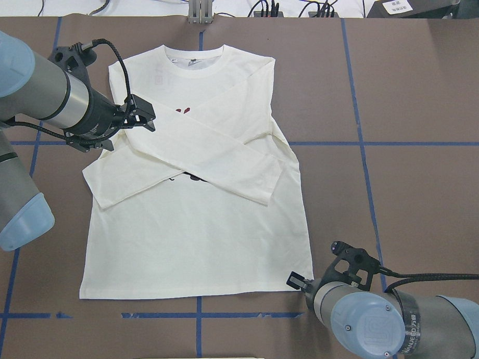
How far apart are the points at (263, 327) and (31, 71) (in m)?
0.62
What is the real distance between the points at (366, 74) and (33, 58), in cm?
85.2
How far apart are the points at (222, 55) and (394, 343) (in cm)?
79.8
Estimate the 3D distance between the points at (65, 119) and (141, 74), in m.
0.52
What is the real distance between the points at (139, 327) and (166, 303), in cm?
7.0
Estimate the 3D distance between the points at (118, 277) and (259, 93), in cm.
56.1
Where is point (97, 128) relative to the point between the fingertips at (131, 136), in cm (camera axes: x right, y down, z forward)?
-2.1, 0.8, -13.8
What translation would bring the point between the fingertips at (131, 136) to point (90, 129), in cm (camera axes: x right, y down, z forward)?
-2.9, 1.0, -14.6
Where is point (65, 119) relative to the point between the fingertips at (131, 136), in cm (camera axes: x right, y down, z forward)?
-4.8, 0.4, -19.1
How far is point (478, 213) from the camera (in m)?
0.85
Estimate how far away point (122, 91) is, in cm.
92.5
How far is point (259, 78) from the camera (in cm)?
94.8
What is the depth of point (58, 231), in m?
0.82
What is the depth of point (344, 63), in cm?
98.9
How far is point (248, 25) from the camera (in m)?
1.03
